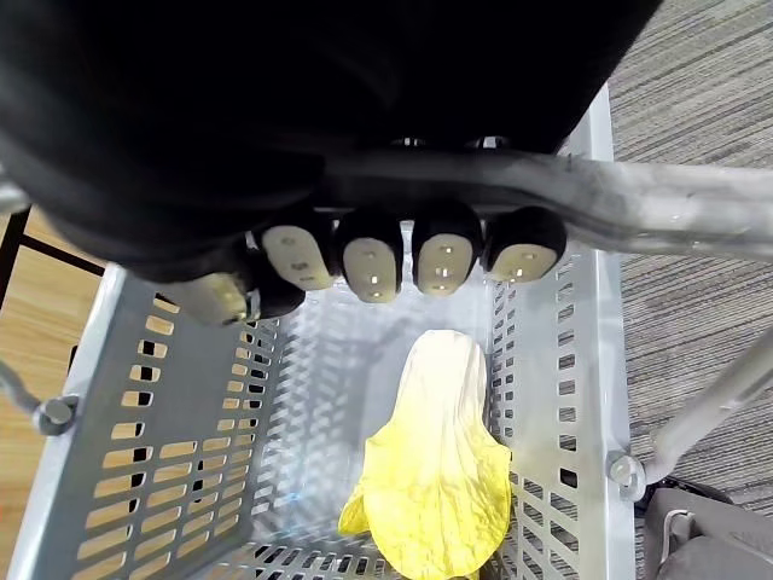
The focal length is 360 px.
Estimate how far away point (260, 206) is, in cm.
6.4
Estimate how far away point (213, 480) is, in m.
0.266
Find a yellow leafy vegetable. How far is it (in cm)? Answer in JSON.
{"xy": [430, 496], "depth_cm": 25.9}
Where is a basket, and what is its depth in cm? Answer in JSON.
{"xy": [208, 462], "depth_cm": 26.2}
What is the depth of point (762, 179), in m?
0.076
